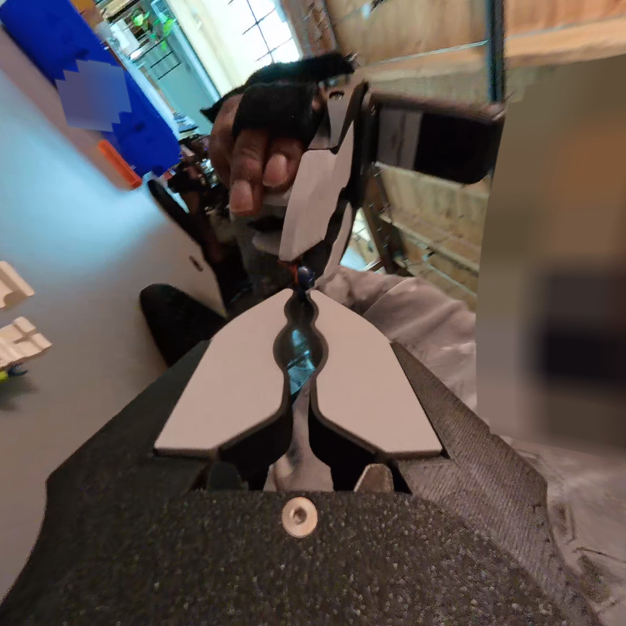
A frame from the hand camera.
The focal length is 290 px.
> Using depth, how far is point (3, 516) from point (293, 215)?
Approximately 15.0 centimeters.
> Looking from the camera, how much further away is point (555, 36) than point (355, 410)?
Approximately 207.9 centimeters.
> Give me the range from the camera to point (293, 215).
Approximately 13.1 centimeters.
